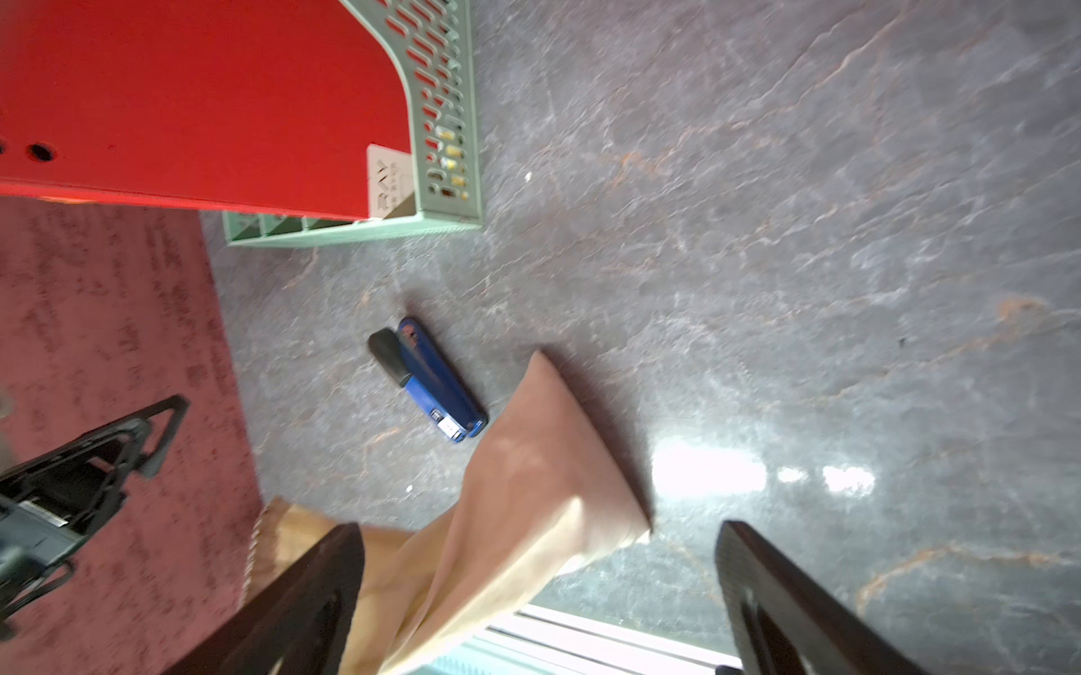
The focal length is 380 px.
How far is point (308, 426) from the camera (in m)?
0.60
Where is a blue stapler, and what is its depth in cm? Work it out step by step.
Position in the image: (403, 350)
Edge pixels: (386, 328), (470, 436)
Size in the image = √((470 − 386)² + (436 − 328)²) = 137 px
True size ≈ 14.5 cm
Depth = focal length × true size ÷ size in the image = 380 × 14.5 ÷ 137 = 40.2 cm
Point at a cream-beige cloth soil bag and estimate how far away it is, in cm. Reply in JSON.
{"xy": [546, 512], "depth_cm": 26.1}
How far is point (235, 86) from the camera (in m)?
0.25
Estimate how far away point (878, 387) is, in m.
0.26
